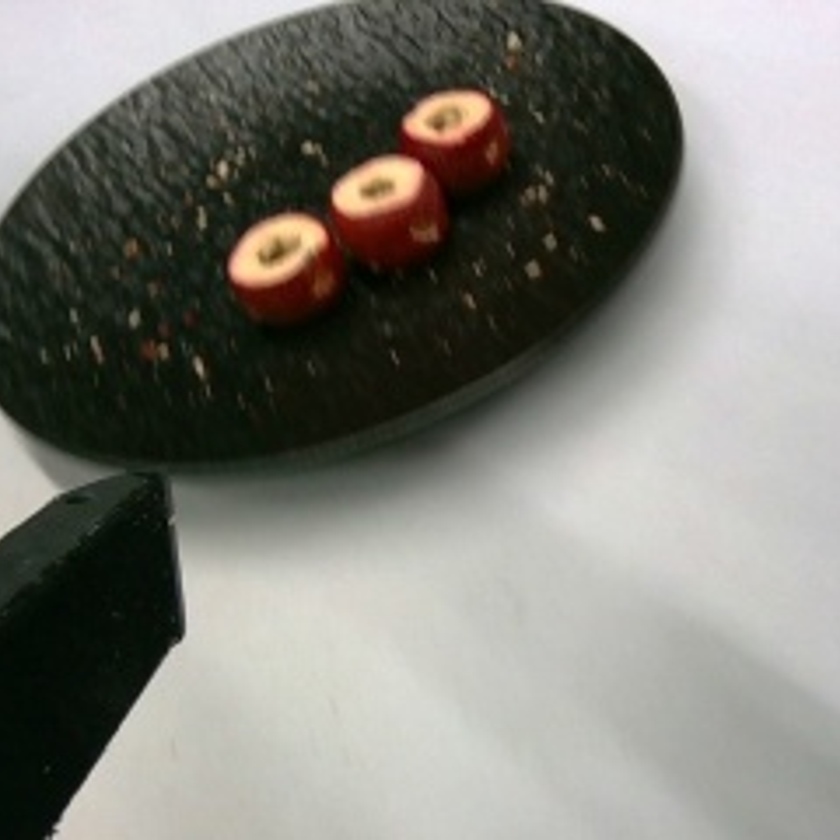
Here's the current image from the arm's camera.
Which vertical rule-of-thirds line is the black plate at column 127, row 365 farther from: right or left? Right
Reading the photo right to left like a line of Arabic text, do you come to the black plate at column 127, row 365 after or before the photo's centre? After
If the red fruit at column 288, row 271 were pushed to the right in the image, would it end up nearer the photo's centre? Yes
